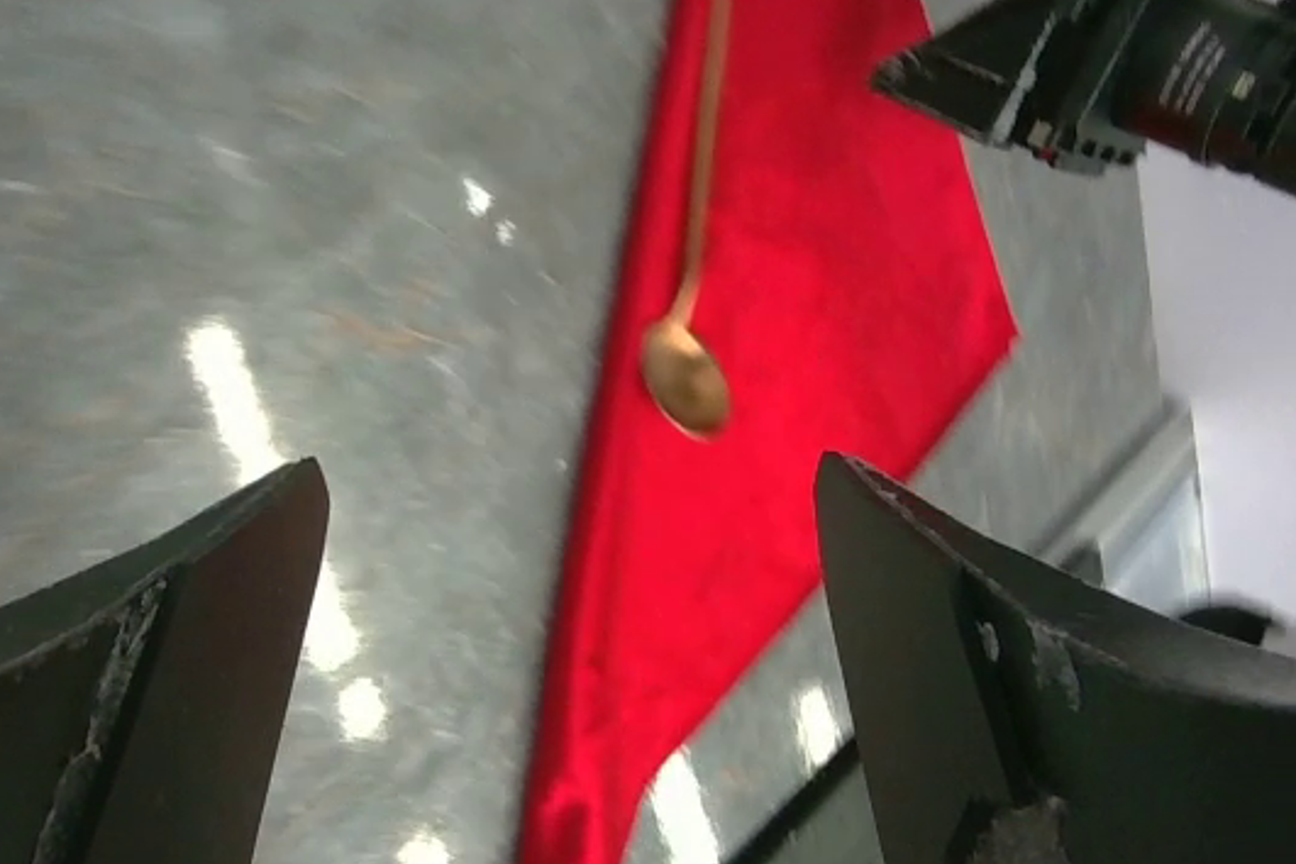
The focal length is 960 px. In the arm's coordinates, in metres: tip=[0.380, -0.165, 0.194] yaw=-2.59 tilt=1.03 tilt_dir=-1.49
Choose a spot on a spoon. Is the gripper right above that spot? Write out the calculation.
Spoon: pixel (687, 379)
Spot straight below the gripper: (212, 414)
Gap right in the image ≈ 0.194 m
Gap up in the image ≈ 0.008 m
Image right, in the arm's axes = (cos(yaw), sin(yaw)) = (cos(-2.59), sin(-2.59)) = (-0.852, -0.524)
Image up, in the arm's axes = (-sin(yaw), cos(yaw)) = (0.524, -0.852)
Move = gap right × image right + gap up × image up = 0.194 × (-0.852, -0.524) + 0.008 × (0.524, -0.852) = (-0.161, -0.108) m
Goal = tip + move = (0.380, -0.165) + (-0.161, -0.108) = (0.219, -0.273) m
Distance to move = √((-0.161)² + (-0.108)²) = 0.194 m
Lined up (within 0.02 m)? 0.194 ≥ 0.02, so no
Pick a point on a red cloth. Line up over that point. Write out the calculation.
Red cloth: pixel (853, 318)
Spot straight below the gripper: (212, 414)
Gap right in the image ≈ 0.325 m
Gap up in the image ≈ 0.036 m
Image right, in the arm's axes = (cos(yaw), sin(yaw)) = (cos(-2.59), sin(-2.59)) = (-0.852, -0.524)
Image up, in the arm's axes = (-sin(yaw), cos(yaw)) = (0.524, -0.852)
Move = gap right × image right + gap up × image up = 0.325 × (-0.852, -0.524) + 0.036 × (0.524, -0.852) = (-0.258, -0.201) m
Goal = tip + move = (0.380, -0.165) + (-0.258, -0.201) = (0.122, -0.366) m
Distance to move = √((-0.258)² + (-0.201)²) = 0.327 m
Lined up already (within 0.02 m)? 0.327 ≥ 0.02, so no
